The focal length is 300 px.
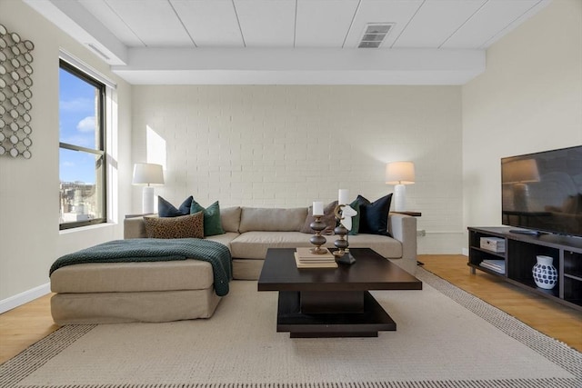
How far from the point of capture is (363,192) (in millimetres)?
4230

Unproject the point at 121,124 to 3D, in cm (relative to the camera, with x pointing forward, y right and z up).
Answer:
(397, -224, 93)

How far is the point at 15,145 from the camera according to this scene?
241 centimetres

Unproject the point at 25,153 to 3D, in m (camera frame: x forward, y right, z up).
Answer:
(2.50, -2.22, 0.34)

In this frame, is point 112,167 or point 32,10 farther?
point 112,167

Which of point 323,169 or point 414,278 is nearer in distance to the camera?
point 414,278

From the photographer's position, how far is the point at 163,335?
1864 mm

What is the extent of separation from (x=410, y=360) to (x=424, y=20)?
322 cm

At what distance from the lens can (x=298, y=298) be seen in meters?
2.10

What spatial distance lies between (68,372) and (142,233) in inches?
67.7

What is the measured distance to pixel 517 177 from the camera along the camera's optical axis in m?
2.78

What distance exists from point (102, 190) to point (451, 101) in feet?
15.9

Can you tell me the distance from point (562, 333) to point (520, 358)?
0.56 metres

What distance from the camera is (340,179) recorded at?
4.21m

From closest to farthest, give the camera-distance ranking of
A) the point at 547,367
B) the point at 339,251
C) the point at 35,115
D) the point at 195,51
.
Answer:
the point at 547,367 → the point at 339,251 → the point at 35,115 → the point at 195,51

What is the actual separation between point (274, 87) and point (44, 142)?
2685 mm

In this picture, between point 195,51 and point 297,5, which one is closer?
point 297,5

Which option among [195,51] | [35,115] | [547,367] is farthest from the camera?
[195,51]

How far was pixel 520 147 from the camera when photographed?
317 cm

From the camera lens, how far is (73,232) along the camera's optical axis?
10.1 ft

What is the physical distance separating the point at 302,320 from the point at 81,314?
1.51 m

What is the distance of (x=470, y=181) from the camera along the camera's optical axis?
13.3 ft

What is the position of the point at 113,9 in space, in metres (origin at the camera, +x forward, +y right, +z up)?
(2.95, -1.75, 1.82)
